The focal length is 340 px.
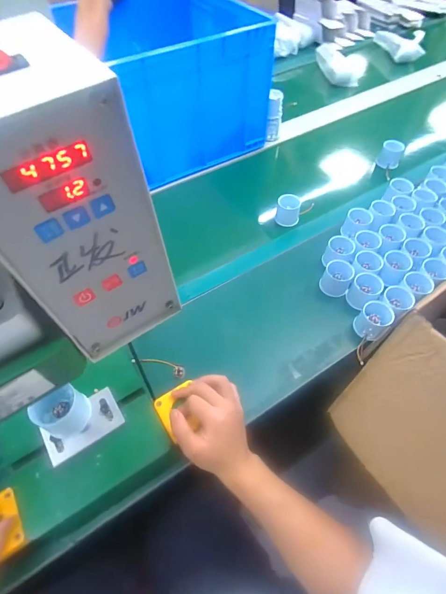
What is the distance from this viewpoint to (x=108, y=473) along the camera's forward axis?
0.437 m

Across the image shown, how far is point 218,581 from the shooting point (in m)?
0.562

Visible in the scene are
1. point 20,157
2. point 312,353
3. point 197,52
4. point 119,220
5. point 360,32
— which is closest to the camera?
point 20,157

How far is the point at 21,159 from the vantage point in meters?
0.142

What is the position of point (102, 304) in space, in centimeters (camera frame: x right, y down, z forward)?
(-8.2, 0.5, 23.1)

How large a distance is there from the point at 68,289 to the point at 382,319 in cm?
53.7

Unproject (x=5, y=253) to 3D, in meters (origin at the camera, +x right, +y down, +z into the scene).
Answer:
(-0.106, -0.021, 0.166)

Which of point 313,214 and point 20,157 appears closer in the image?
point 20,157

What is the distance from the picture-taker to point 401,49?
134.0 centimetres

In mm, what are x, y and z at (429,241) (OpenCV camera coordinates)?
(423, -114, 695)

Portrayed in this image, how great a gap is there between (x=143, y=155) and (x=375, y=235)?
0.547 meters

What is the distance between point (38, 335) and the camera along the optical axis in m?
0.220

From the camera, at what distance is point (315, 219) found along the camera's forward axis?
32.30 inches

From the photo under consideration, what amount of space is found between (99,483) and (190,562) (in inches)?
11.17

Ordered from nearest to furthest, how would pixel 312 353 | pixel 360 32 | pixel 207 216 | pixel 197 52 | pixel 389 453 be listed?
pixel 389 453
pixel 312 353
pixel 197 52
pixel 207 216
pixel 360 32

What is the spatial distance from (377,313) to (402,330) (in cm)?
14.4

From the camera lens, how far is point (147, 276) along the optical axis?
23.7 cm

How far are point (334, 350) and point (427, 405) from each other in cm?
19.6

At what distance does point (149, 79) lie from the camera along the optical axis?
687mm

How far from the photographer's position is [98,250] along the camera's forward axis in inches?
7.80

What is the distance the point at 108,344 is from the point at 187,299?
0.403 metres

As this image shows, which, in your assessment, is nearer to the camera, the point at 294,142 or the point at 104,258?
the point at 104,258

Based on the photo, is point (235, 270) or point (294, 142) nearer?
point (235, 270)
